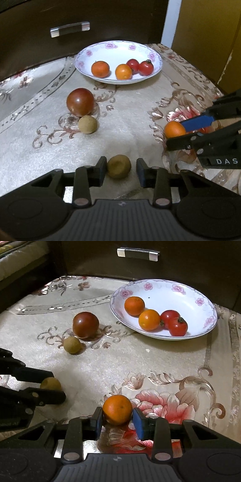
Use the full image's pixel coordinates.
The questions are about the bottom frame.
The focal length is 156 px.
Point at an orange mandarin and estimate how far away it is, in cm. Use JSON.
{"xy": [117, 409], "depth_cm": 13.2}
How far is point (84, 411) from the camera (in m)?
0.176
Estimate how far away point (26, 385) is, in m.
0.200
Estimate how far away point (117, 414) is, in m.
0.131
